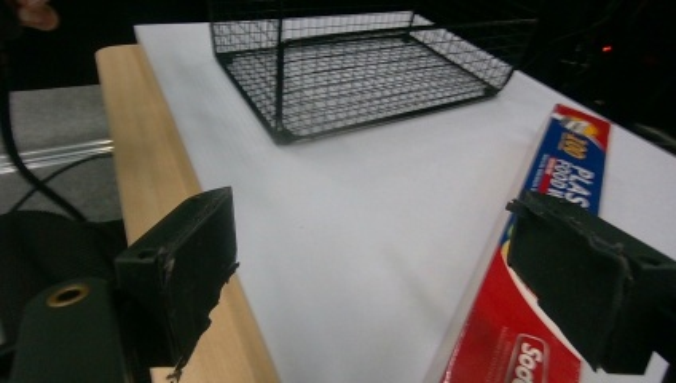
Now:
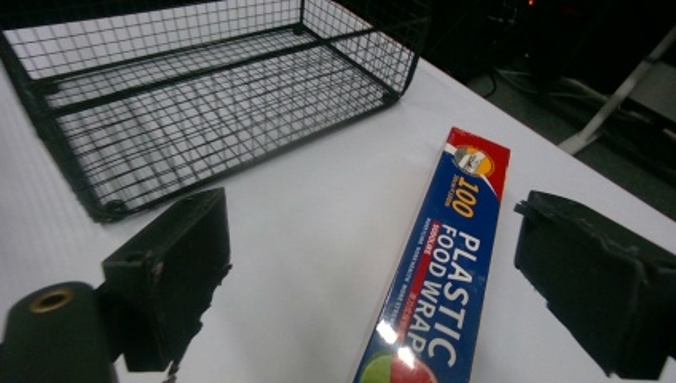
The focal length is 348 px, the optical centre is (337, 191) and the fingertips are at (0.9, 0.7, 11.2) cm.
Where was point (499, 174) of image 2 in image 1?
[603, 137]
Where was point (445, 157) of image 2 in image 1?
[552, 121]
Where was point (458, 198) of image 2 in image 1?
[568, 146]
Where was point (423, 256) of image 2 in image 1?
[544, 175]
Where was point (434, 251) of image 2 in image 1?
[553, 173]
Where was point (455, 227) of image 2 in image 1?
[568, 162]
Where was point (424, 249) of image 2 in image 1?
[545, 171]
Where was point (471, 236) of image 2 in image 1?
[583, 169]
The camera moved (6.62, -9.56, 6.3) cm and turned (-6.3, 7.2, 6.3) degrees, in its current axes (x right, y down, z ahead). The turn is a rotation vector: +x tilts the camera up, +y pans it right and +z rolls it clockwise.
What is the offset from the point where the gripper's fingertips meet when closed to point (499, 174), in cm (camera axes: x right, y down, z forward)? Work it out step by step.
In image 1: (603, 137)
Lens distortion: small
With the camera's turn undone = (603, 137) rotated by (6.3, -7.2, -6.3) degrees = (536, 78)
Disparity in y = 78 - 174 = -96 px
Pixels from centre = 78 - 191 = -113 px
Depth = (focal length * move down - pixels from centre * move ahead) / disparity = (348 * (-9.56) - (-113) * 6.3) / (-96) = (-3326.88 - (-711.9)) / (-96) = -2614.98 / (-96) = 27.2 cm
Right of the camera = (x - centre x) * depth / focal length = (499 - 337) * 27.2 / 348 = 12.7 cm
Down from the camera = (y - centre y) * depth / focal length = (174 - 191) * 27.2 / 348 = -1.3 cm
From the fingertips = (right, down, depth) - fingertips = (12.7, -1.3, 27.2) - (0.9, 0.7, 11.2) = (11.8, -2.0, 16.0) cm
Between the fingers? no
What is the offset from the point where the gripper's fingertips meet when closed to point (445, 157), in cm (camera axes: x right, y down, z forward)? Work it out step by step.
In image 1: (552, 121)
Lens distortion: small
With the camera's turn undone = (552, 121) rotated by (6.3, -7.2, -6.3) degrees = (491, 66)
Disparity in y = 66 - 157 = -91 px
Pixels from centre = 66 - 191 = -125 px
Depth = (focal length * move down - pixels from centre * move ahead) / disparity = (348 * (-9.56) - (-125) * 6.3) / (-91) = (-3326.88 - (-787.5)) / (-91) = -2539.38 / (-91) = 27.9 cm
Right of the camera = (x - centre x) * depth / focal length = (445 - 337) * 27.9 / 348 = 8.7 cm
Down from the camera = (y - centre y) * depth / focal length = (157 - 191) * 27.9 / 348 = -2.7 cm
From the fingertips = (right, down, depth) - fingertips = (8.7, -2.7, 27.9) - (0.9, 0.7, 11.2) = (7.8, -3.4, 16.7) cm
Between the fingers? no
